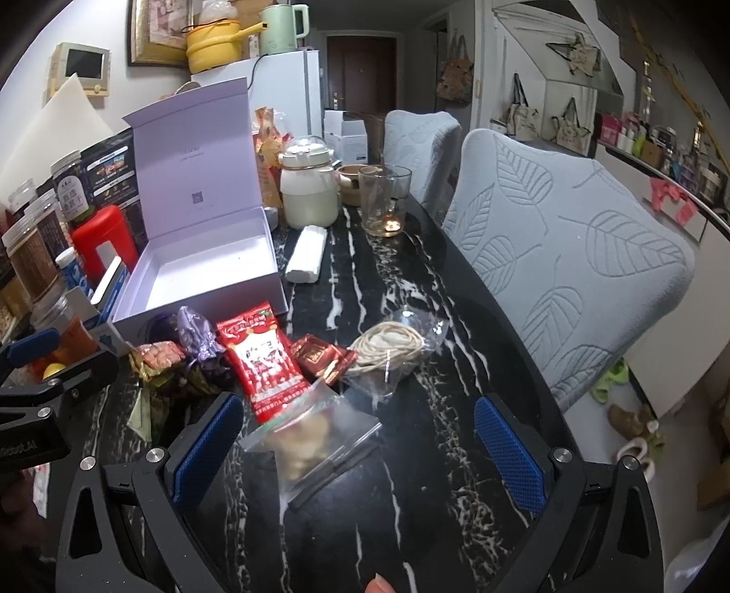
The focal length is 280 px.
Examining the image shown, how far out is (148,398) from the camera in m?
0.175

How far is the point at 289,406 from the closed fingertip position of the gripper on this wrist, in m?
0.113

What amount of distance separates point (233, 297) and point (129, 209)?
0.324 meters

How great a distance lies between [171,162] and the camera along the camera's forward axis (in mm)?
351

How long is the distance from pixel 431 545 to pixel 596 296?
0.306 meters

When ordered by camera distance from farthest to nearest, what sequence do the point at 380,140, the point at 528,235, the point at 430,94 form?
the point at 430,94 > the point at 380,140 > the point at 528,235

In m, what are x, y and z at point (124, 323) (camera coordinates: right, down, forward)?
(-0.275, 0.014, 0.243)

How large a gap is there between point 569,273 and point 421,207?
0.362 metres

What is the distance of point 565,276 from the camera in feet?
0.949

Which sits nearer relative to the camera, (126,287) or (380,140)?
(126,287)

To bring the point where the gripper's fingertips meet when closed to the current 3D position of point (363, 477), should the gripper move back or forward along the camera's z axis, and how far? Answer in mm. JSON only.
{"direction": "forward", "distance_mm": 63}

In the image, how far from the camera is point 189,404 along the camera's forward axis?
9.18 inches

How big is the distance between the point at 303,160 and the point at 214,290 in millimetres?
249

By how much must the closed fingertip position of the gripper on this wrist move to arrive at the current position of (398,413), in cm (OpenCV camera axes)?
(3.3, 5.3, 10.4)

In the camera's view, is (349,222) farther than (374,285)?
Yes

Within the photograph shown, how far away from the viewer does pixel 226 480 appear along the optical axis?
0.183 metres

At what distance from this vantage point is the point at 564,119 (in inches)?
54.56

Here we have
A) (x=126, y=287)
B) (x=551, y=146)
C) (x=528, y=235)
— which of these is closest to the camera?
(x=126, y=287)

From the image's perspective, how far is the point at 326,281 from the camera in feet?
1.224

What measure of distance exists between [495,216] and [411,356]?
31.0cm

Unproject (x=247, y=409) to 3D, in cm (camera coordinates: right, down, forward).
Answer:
(-10.3, 9.1, 23.4)

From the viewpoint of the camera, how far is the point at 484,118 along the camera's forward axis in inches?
56.88

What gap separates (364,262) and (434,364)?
0.192 metres

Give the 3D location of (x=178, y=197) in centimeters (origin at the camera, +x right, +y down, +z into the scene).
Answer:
(-30.9, -19.4, 37.8)

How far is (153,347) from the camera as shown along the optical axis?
0.689ft

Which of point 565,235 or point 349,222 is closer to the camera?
point 565,235

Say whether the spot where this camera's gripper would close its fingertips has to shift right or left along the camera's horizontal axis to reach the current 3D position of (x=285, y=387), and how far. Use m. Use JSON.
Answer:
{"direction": "left", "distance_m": 0.065}
